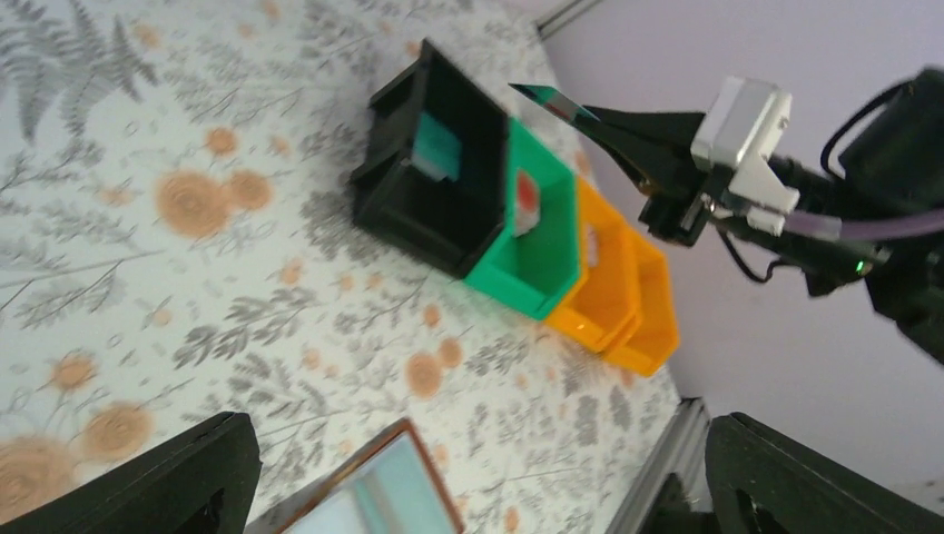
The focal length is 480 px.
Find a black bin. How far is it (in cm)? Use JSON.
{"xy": [428, 203], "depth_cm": 48.2}
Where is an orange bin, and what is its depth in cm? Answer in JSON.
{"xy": [615, 314], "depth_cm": 59.3}
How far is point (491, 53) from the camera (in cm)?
67.3
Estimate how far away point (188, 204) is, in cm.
31.3
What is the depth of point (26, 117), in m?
0.26
